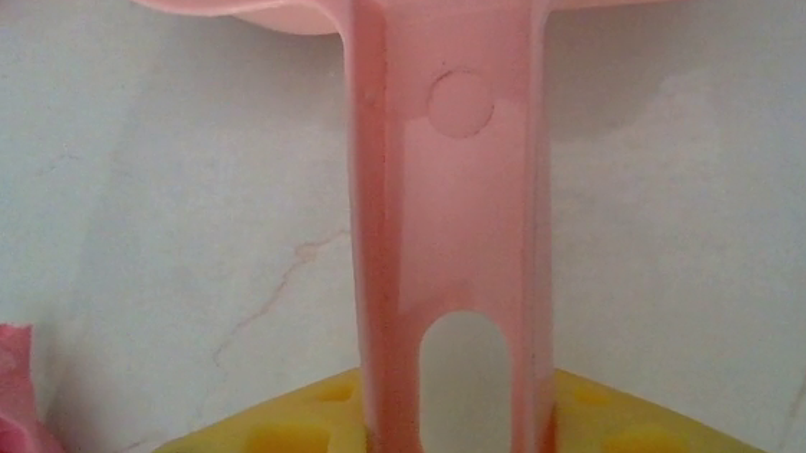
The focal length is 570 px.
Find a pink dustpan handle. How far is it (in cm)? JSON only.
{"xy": [451, 153], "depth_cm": 7.8}
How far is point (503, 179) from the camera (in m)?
0.077
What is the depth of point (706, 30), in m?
0.118
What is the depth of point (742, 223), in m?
0.114
